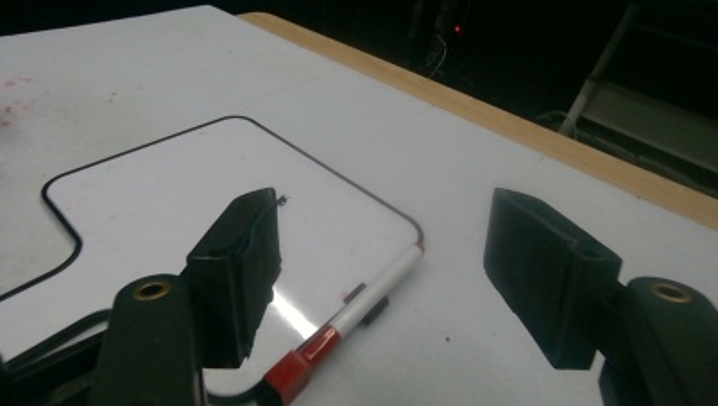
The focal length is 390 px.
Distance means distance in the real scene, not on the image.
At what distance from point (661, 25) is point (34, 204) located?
5.289ft

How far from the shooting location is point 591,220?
293 millimetres

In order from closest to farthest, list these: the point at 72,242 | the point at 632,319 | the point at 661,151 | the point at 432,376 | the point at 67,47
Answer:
1. the point at 632,319
2. the point at 432,376
3. the point at 72,242
4. the point at 67,47
5. the point at 661,151

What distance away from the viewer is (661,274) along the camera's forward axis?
0.26 metres

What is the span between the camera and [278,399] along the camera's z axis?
0.16m

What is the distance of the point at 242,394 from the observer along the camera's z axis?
165mm

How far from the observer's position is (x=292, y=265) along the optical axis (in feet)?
0.72

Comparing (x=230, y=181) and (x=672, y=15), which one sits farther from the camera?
(x=672, y=15)

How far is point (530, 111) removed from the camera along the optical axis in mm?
1684

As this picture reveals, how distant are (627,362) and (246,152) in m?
0.28

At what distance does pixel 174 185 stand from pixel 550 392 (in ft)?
0.83

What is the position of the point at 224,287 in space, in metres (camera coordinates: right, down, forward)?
(-0.024, 0.015, 0.070)

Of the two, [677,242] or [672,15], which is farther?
[672,15]

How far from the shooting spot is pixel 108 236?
0.22 m

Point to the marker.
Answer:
(346,328)

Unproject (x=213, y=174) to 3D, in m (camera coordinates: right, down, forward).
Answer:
(-0.103, -0.020, 0.275)

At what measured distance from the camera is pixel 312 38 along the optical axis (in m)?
0.57

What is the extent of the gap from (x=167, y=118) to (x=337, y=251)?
20.5 cm
